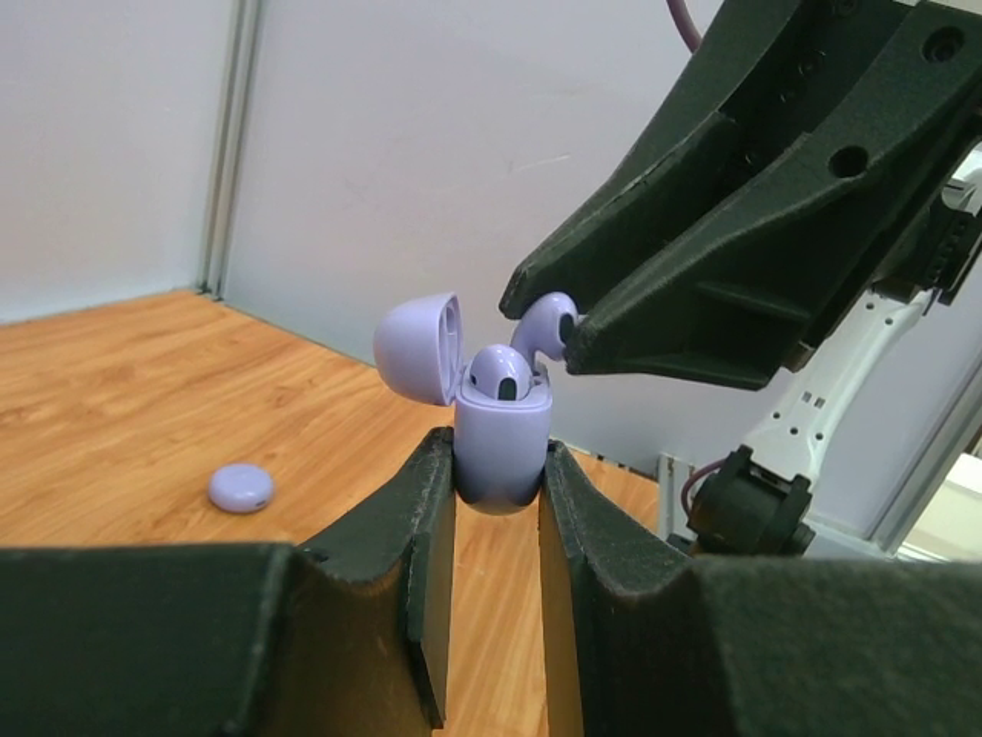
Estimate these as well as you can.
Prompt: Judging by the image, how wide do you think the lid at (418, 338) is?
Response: Around 19 mm, I'd say.

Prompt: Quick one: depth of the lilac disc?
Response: Depth: 471 mm.

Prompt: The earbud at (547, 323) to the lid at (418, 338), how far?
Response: Looks like 29 mm.

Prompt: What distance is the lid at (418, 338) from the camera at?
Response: Around 120 mm.

